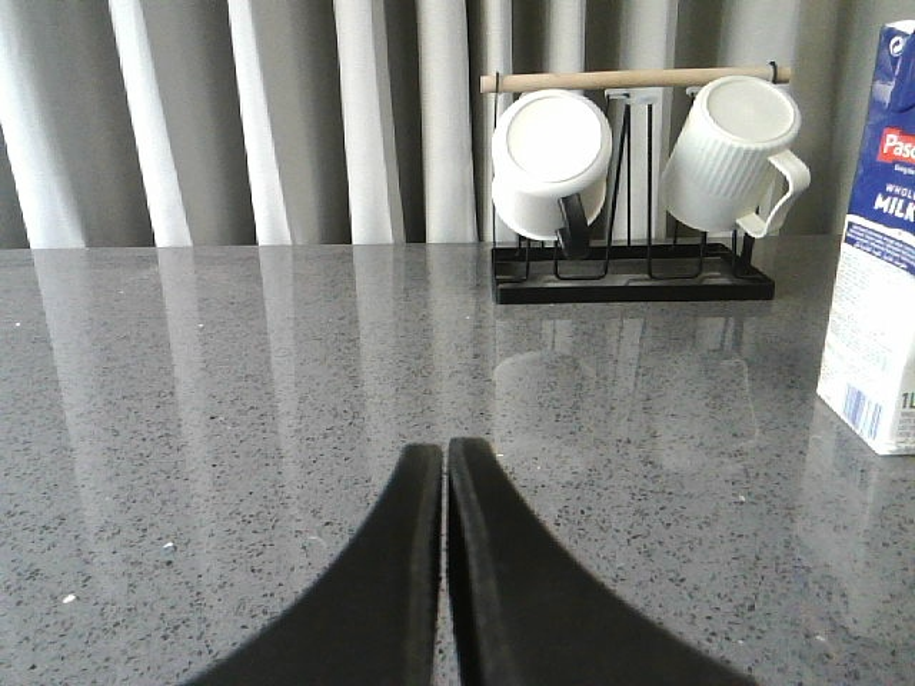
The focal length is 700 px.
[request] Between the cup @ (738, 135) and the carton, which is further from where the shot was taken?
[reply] the cup
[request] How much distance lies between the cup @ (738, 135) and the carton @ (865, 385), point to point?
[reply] 8.5 in
